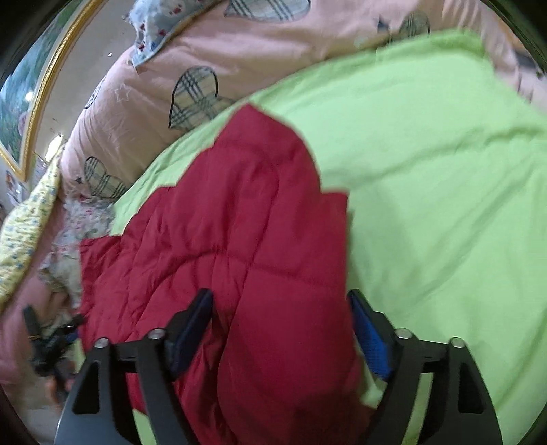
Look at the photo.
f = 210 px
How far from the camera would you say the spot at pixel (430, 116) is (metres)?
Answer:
~0.198 m
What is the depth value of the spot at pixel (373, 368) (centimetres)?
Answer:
~6.6 cm
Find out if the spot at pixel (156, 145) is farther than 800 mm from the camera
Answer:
No
